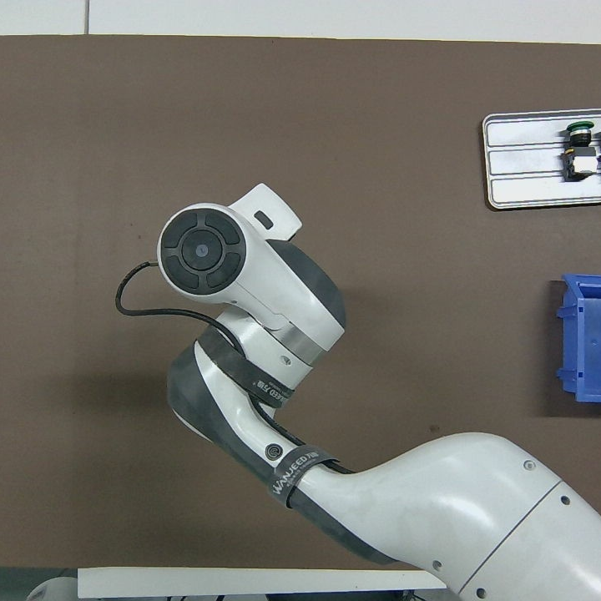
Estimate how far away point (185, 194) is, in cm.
87.0
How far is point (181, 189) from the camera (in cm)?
87.0
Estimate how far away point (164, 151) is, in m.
0.876
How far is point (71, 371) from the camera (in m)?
0.838
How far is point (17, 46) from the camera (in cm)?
88.5
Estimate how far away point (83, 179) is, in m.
0.864
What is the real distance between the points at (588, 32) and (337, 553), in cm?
87.4
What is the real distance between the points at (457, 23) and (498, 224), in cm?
32.2
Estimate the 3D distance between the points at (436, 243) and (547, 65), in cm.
32.9
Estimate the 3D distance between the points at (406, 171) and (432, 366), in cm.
29.9
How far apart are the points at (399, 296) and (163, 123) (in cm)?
44.8
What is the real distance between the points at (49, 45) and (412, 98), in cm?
56.7
